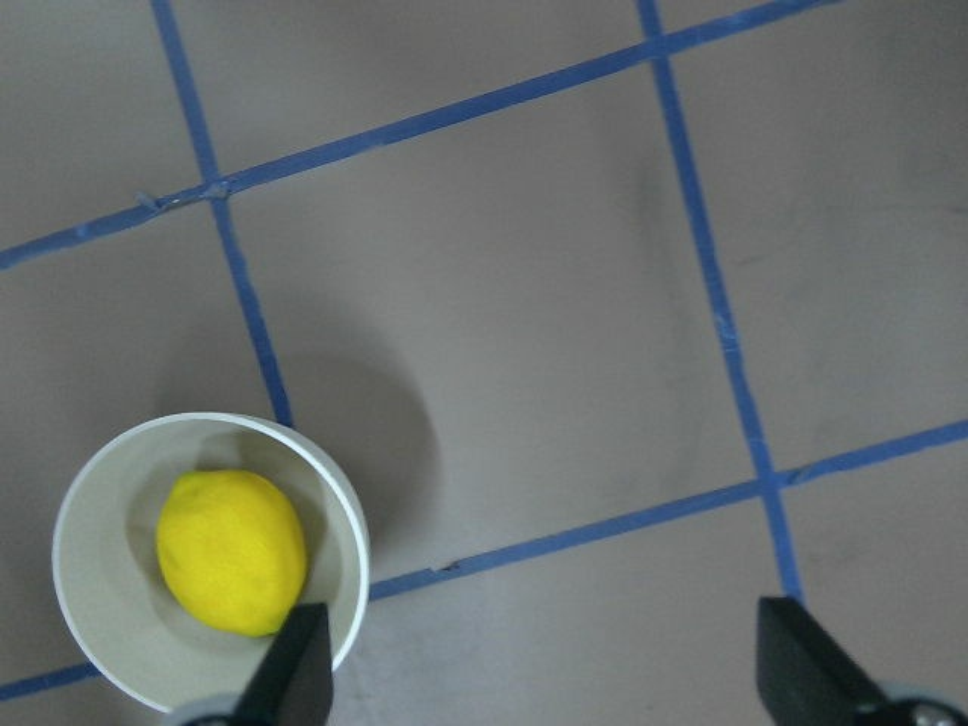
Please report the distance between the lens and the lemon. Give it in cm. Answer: 35.2
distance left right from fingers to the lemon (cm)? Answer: 14.2 to the left
